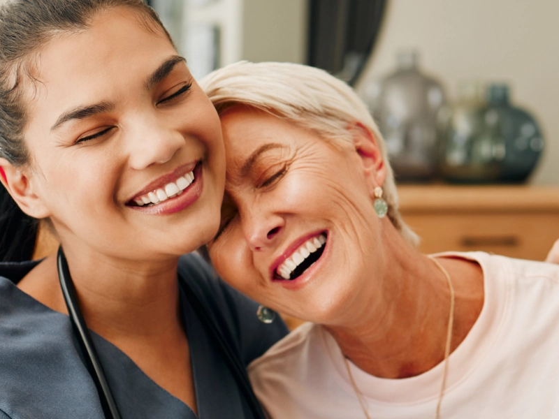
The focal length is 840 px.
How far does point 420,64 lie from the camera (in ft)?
9.89

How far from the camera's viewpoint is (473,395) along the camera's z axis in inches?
46.2

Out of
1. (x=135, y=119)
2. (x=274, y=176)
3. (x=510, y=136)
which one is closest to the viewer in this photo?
(x=135, y=119)

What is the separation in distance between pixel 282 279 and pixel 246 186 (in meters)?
0.13

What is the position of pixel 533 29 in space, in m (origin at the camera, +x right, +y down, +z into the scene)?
(0.94, -0.66, 3.09)

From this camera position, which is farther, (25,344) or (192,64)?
(192,64)

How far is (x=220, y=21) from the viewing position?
285 cm

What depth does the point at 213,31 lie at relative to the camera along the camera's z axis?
112 inches

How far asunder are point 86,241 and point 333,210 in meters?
0.32

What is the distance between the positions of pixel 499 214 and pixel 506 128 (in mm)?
346

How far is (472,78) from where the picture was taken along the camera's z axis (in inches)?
121

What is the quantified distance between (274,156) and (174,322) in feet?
1.02

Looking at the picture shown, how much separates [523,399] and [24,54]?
0.79 m

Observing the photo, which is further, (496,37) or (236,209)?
(496,37)

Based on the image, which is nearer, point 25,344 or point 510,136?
point 25,344

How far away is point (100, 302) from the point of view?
43.9 inches

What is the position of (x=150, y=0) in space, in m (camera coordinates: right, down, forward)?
(-0.43, -0.69, 2.79)

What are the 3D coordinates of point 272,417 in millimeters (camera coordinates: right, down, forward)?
(-11, 321, 1298)

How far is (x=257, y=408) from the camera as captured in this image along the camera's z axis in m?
1.23

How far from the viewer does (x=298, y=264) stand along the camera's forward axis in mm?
1109

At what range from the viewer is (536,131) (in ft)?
9.20

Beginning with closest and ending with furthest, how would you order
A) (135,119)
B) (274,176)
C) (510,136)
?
(135,119)
(274,176)
(510,136)

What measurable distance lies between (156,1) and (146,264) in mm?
1925
